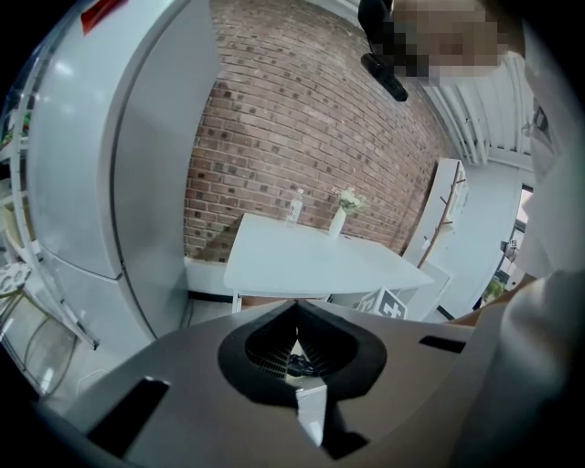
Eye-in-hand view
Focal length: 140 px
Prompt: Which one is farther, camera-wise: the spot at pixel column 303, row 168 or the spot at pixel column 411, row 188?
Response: the spot at pixel column 411, row 188

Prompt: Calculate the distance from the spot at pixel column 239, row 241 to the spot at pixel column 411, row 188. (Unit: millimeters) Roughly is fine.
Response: ~1619 mm

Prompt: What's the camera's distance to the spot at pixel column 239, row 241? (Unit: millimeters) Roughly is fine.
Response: ~466 mm

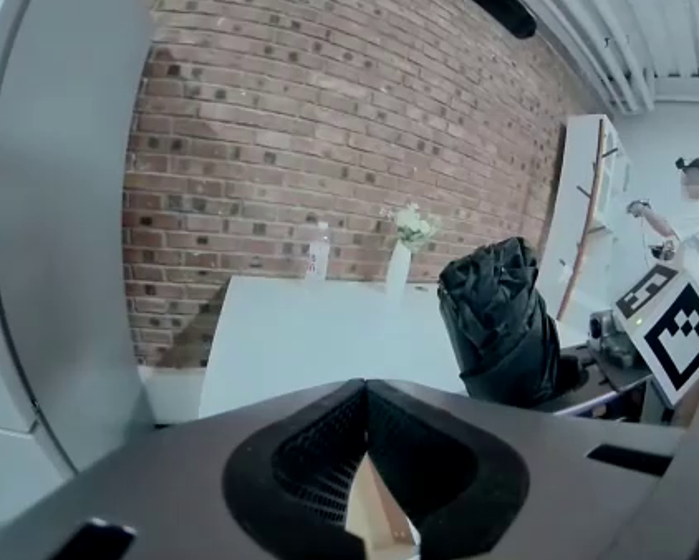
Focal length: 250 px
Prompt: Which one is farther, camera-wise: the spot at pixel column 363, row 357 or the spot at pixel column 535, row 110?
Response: the spot at pixel column 535, row 110

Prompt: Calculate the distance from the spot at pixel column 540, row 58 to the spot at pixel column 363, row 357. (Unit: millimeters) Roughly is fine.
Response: ~1971 mm

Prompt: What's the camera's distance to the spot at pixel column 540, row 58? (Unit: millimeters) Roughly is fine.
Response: ~969 mm

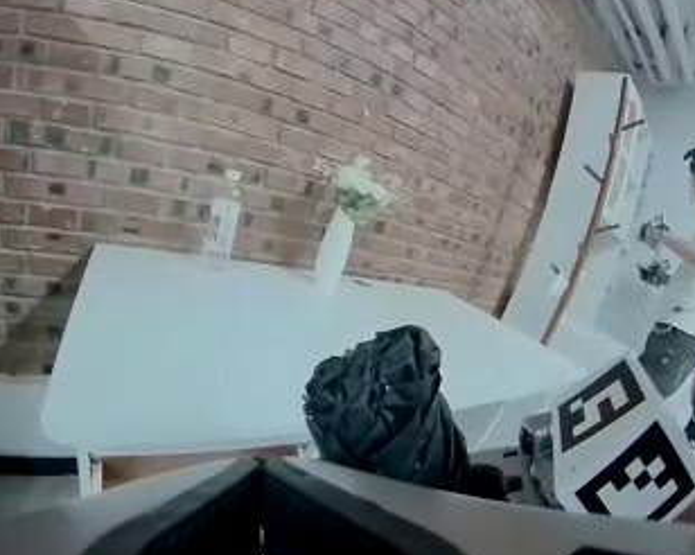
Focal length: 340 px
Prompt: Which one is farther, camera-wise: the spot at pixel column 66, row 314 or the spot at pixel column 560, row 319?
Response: the spot at pixel column 560, row 319

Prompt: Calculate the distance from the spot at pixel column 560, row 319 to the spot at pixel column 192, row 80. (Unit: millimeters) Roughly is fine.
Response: ~1449 mm

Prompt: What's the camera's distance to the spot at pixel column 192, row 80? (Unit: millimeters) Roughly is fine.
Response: ~648 mm

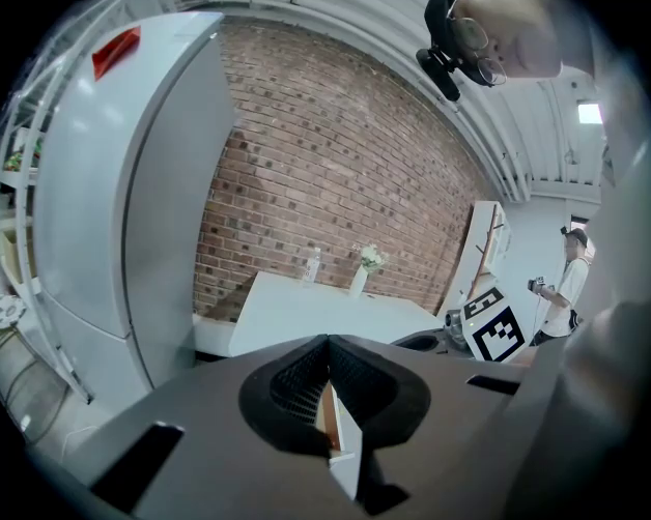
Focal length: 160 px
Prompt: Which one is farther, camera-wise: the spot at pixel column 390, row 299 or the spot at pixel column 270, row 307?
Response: the spot at pixel column 390, row 299

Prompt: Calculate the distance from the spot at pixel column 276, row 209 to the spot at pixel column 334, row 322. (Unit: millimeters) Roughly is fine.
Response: ~629 mm

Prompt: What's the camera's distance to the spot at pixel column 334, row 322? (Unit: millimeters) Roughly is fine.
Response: ~596 mm

